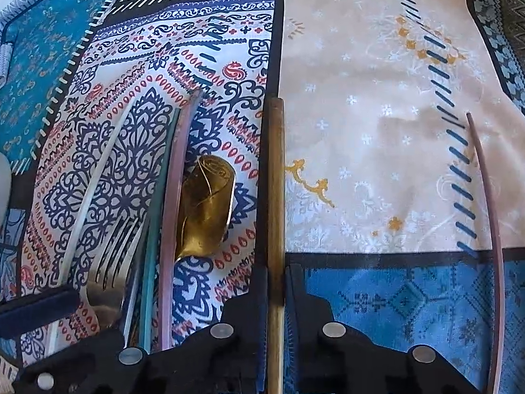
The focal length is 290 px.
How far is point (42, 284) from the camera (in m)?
0.138
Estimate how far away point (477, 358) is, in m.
0.104
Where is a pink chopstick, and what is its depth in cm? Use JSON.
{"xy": [173, 221], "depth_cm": 13.0}
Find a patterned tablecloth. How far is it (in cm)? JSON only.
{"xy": [373, 89], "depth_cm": 14.7}
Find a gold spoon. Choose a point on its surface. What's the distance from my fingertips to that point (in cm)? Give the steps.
Where the fingertips would meet: at (273, 282), depth ≈ 12.9 cm
Gold spoon: at (203, 212), depth ≈ 12.9 cm
Forward = object depth − fingertip depth = 12.9 − 12.9 = 0.0 cm
Right of the fingertips ≈ -3.1 cm
Down from the fingertips ≈ -3.2 cm
Straight-line distance = √(forward² + right² + down²) = √(0.0² + (-3.1)² + (-3.2)²) = 4.5 cm
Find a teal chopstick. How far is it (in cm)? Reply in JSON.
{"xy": [150, 268], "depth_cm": 12.5}
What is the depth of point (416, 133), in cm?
13.8
